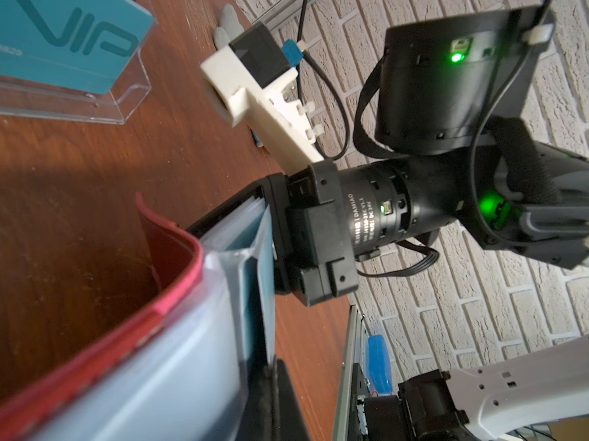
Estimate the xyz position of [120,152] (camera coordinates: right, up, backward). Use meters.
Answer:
(-0.105, 0.038, -0.141)

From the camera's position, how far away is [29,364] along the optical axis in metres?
0.078

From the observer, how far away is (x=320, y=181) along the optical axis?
11.9 centimetres

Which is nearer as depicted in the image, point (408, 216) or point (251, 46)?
point (251, 46)

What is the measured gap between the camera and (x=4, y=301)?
7.7 centimetres

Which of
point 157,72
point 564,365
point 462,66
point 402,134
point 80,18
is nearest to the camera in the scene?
point 80,18

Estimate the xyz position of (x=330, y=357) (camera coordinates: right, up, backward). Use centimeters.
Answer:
(5.2, -19.3, -37.1)

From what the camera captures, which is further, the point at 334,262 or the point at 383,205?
the point at 383,205

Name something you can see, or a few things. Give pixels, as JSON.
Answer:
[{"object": "credit card", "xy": [266, 290]}, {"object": "holder", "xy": [170, 275]}]

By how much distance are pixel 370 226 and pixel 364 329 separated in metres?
0.605

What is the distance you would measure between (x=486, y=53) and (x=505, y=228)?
0.088m

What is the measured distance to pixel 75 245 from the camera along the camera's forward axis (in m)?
0.104

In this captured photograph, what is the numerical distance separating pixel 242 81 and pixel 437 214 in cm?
14.1

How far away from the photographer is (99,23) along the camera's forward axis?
11.2 cm

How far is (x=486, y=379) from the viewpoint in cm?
31.0

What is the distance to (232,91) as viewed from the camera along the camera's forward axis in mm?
134

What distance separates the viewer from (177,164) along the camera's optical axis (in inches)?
7.34

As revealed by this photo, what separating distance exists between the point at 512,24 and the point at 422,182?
7.4 cm
